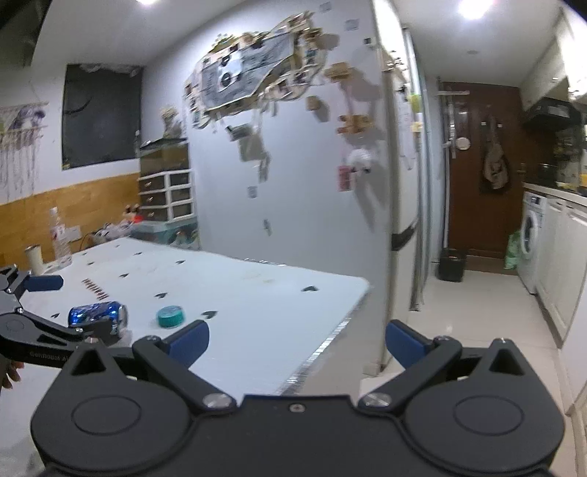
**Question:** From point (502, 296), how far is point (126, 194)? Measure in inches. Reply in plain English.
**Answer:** The direct distance between point (502, 296) and point (126, 194) works out to 120in.

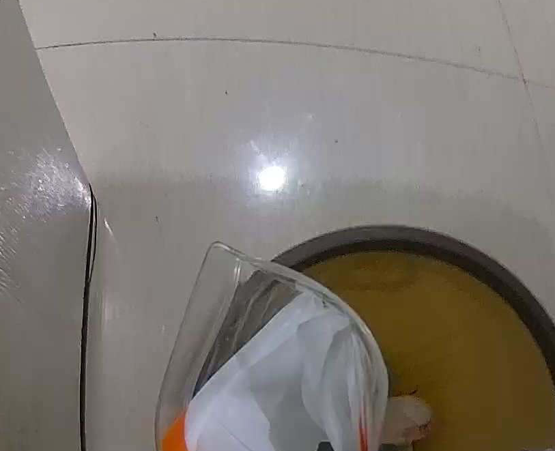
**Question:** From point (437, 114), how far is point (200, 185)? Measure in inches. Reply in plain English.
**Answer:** The direct distance between point (437, 114) and point (200, 185) works out to 13in.

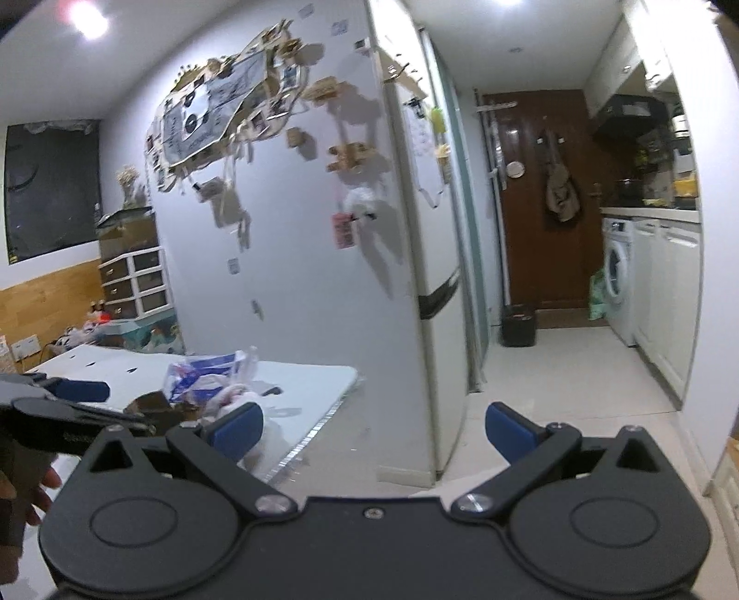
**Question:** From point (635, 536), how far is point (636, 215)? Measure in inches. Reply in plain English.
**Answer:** The direct distance between point (635, 536) and point (636, 215) works out to 85in.

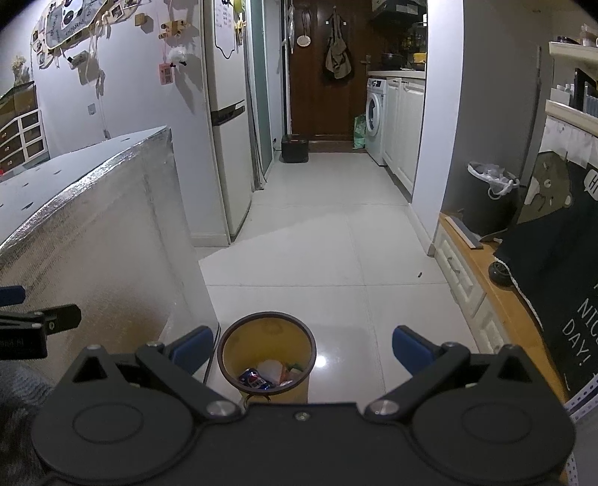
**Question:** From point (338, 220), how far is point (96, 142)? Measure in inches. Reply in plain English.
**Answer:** The direct distance between point (338, 220) and point (96, 142) works out to 59in.

